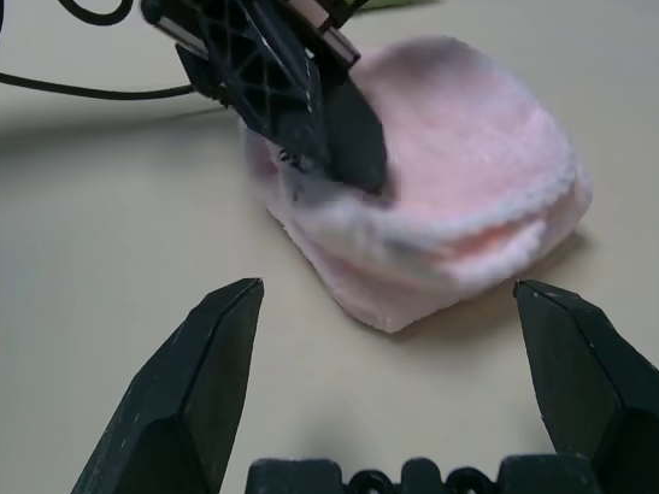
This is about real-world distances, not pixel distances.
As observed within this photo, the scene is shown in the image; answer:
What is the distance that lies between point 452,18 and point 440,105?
295mm

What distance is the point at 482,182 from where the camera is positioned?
19.7 cm

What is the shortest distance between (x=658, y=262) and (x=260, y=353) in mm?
193

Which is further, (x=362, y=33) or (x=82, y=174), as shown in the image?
(x=362, y=33)

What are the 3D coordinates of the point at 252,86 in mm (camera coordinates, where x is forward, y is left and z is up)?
(173, 28, 58)

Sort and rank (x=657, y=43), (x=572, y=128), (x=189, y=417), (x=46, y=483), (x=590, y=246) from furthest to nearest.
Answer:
(x=657, y=43)
(x=572, y=128)
(x=590, y=246)
(x=46, y=483)
(x=189, y=417)

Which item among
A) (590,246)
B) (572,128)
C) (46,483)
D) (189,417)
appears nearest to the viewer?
(189,417)

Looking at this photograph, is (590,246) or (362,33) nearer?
(590,246)

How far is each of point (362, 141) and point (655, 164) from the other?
213 mm

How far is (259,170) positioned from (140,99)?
14.5 cm

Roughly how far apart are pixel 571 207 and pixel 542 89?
197 millimetres

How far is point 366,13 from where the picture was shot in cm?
46.9

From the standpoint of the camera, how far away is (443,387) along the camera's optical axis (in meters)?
0.172

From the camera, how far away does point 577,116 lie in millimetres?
327

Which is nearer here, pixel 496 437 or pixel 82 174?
pixel 496 437

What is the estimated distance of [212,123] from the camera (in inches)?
12.01

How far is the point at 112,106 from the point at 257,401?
24.3 centimetres

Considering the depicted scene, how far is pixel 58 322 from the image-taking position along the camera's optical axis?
18.8 cm

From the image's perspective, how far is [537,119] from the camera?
212 mm

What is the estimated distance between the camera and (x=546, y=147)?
0.202m

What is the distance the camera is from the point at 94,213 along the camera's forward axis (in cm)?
23.7

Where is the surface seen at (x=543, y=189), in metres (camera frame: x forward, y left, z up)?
(0.189, -0.087, 0.023)

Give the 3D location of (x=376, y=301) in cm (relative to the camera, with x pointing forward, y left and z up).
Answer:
(19.0, -1.9, -2.2)
